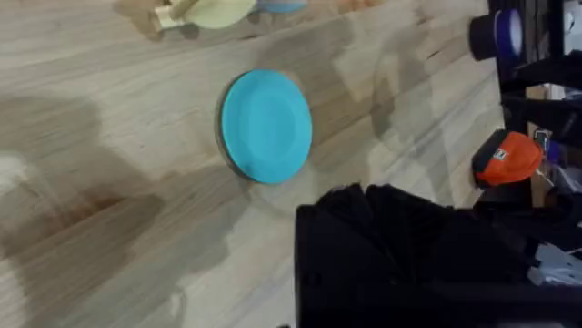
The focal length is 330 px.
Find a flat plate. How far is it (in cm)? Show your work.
Pixel: (266, 127)
Edges: (263, 69), (263, 183)
Size in pixels = 183 − 69 = 114 px
Physical size ≈ 11.4 cm
Depth = focal length × physical size / size in pixels = 330 × 11.4 / 114 = 33.0 cm
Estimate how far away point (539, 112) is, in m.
0.436
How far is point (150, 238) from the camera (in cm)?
26.3
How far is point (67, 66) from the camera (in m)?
0.227
